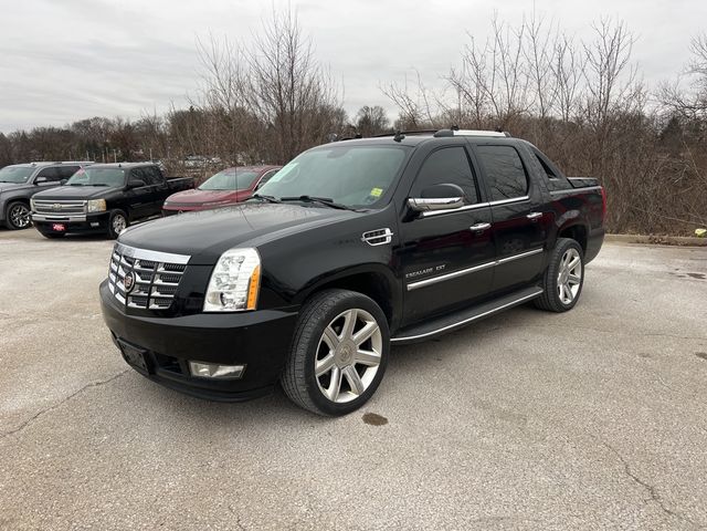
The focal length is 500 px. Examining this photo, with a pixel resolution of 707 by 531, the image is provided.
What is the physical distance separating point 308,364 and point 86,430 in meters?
1.46

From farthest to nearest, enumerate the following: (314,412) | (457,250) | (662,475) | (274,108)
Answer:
(274,108) > (457,250) > (314,412) > (662,475)

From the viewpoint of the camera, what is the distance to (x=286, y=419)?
10.5ft

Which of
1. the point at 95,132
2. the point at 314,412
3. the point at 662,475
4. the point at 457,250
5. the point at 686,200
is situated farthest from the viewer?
the point at 95,132

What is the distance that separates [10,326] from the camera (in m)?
5.14

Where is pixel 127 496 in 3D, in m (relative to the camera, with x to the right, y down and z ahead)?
(-1.13, 1.15, 2.47)

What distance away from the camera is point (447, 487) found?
2.51 meters

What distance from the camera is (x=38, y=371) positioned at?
4008mm

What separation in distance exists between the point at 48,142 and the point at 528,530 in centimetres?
5879

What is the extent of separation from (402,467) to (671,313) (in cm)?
413

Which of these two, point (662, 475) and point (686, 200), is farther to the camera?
point (686, 200)

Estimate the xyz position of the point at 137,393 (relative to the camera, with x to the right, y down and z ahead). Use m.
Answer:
(-1.56, 0.92, 3.57)

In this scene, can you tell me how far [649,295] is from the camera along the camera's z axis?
6.05m

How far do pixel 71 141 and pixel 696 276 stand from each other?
5850 cm

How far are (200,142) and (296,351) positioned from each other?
57.9 feet

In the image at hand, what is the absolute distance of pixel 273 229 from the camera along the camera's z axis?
3.08m

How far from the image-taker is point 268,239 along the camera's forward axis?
2.92 m

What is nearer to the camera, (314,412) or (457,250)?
(314,412)

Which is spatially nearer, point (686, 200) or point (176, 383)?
point (176, 383)

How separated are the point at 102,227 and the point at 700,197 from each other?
15234 mm

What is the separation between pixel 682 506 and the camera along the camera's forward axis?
2.34m

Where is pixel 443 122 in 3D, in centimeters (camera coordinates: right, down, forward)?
(268, -426, 1474)

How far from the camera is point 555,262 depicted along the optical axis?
16.6ft
